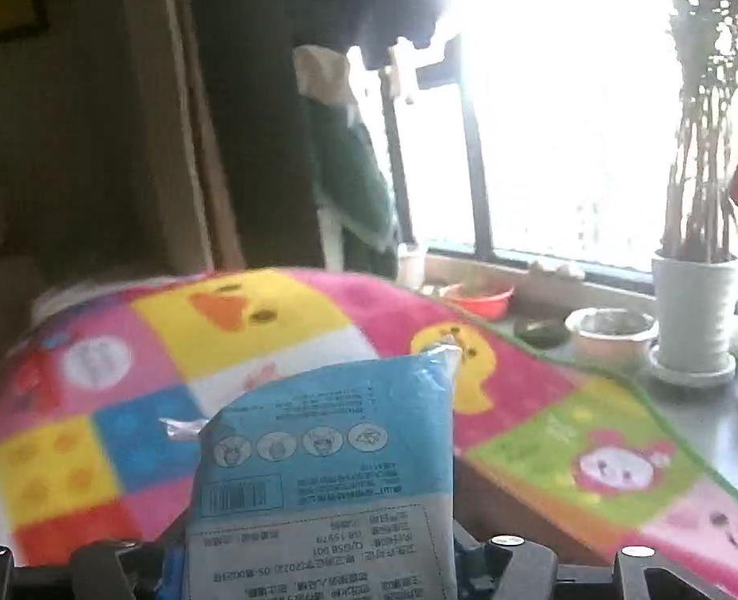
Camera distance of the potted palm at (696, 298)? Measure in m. ~1.58 meters
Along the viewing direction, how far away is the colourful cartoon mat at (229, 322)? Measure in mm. ~620 millimeters
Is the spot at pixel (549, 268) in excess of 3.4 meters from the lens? no
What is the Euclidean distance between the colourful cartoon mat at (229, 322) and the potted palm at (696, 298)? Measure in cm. ~147 centimeters
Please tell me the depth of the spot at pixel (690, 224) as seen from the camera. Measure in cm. ~167 centimeters
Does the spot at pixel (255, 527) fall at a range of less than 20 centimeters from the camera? yes
